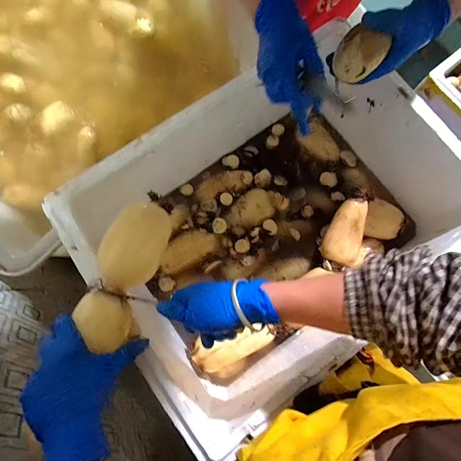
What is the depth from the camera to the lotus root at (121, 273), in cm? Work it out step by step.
Opposite edges: (145, 201), (95, 354)
True size parallel to the image plane: about 21.1 cm
Apparent size = sqrt((145 - 95)^2 + (354 - 201)^2) = 161 px
Focal length: about 300 px
Distance = focal length * true size / apparent size = 300 * 21.1 / 161 = 39.3 cm
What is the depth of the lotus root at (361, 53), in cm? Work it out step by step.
Opposite edges: (374, 30), (344, 83)
True size parallel to the image plane: about 8.2 cm
Apparent size = sqrt((374 - 344)^2 + (83 - 30)^2) = 61 px
Distance = focal length * true size / apparent size = 300 * 8.2 / 61 = 40.3 cm
